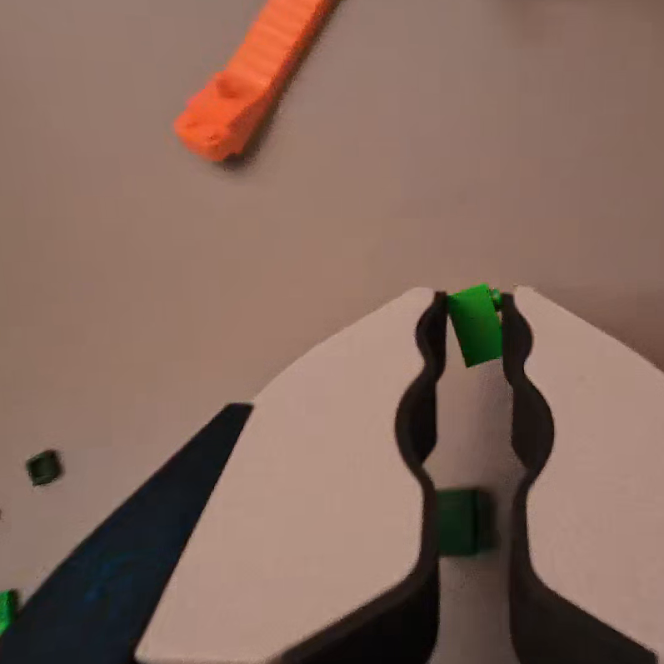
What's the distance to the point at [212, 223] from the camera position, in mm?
~208 mm
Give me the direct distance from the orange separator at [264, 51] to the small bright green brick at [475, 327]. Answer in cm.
~11.2 cm
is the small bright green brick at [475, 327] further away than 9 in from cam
nope
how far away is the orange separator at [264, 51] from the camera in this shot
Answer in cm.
~20.2 cm
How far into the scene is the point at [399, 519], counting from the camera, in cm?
~7.7 cm
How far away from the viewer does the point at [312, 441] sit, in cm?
~9.1 cm
